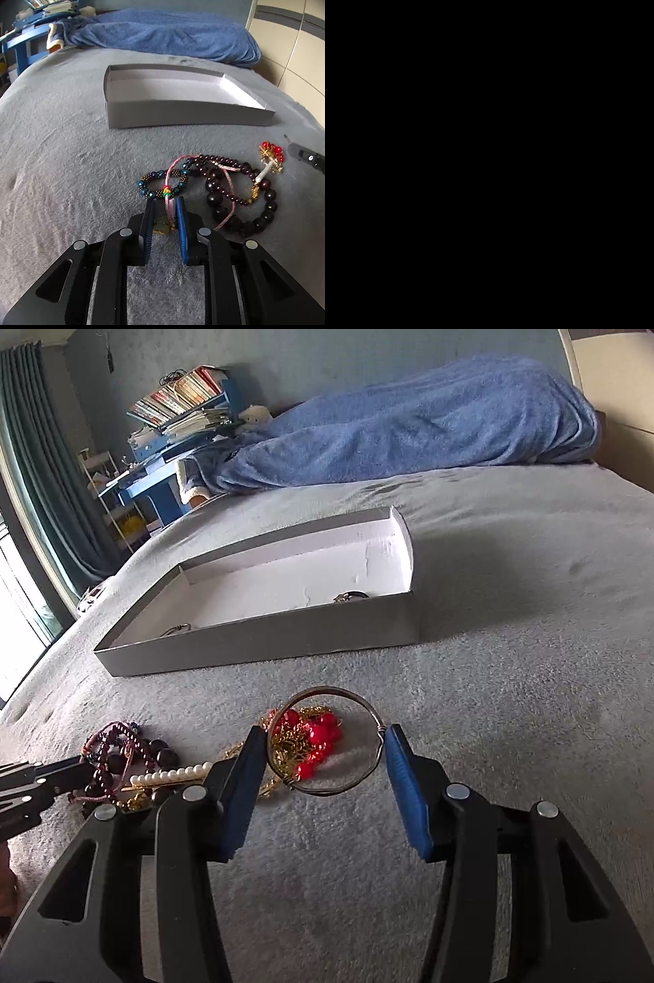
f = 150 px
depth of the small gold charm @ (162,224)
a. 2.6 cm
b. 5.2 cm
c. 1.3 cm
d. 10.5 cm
d.
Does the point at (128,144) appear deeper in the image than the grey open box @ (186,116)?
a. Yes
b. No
b.
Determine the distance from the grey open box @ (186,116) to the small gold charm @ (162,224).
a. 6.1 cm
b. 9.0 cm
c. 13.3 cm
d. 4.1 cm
c.
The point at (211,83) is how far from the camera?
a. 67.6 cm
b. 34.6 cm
b.
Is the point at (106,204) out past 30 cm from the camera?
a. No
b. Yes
a.
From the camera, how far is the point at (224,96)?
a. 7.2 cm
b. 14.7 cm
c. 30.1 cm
c.
